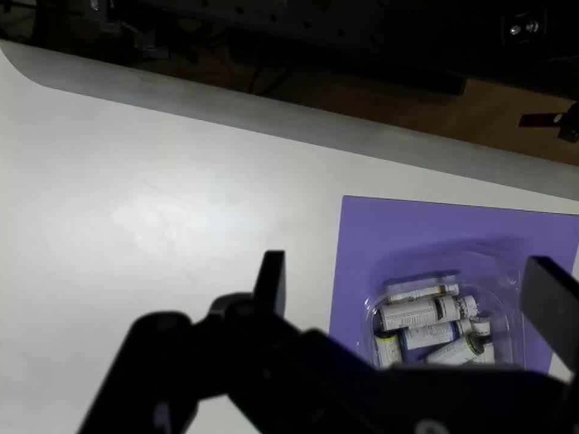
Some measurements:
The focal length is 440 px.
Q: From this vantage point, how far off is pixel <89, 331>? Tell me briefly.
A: The z-distance from the camera to pixel <89, 331> is 51.2 centimeters.
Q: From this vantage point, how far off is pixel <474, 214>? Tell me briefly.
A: The z-distance from the camera to pixel <474, 214> is 45.3 centimeters.
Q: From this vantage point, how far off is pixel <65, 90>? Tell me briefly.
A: The z-distance from the camera to pixel <65, 90> is 44.9 centimeters.
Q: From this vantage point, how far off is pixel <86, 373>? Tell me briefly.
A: The z-distance from the camera to pixel <86, 373> is 52.7 centimeters.
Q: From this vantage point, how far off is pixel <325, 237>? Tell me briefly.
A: The z-distance from the camera to pixel <325, 237> is 47.0 centimeters.
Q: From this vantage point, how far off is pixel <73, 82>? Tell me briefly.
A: The z-distance from the camera to pixel <73, 82> is 45.1 centimeters.
